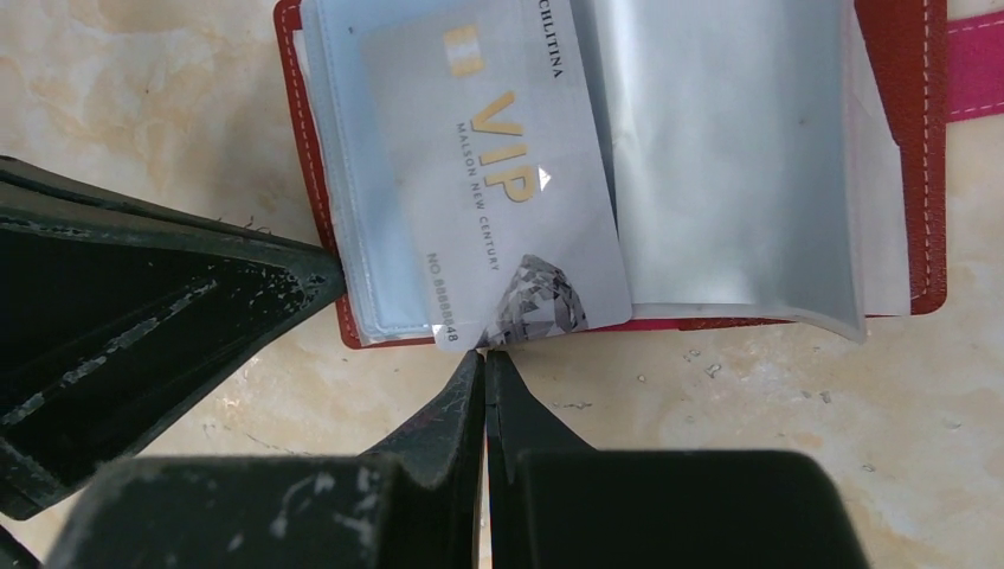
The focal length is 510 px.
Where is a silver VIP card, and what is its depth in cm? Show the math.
Pixel: (486, 133)
Opposite edges: (397, 193), (599, 152)
Span in the image = sqrt((599 - 397)^2 + (193 - 152)^2) = 206 px
Real span ≈ 5.3 cm
Distance = focal length * real span / span in the image = 510 * 5.3 / 206 = 13.1 cm
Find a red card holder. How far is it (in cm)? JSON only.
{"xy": [905, 24], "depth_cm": 10.7}
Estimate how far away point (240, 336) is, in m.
0.14
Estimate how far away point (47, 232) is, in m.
0.10
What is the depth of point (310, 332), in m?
0.17
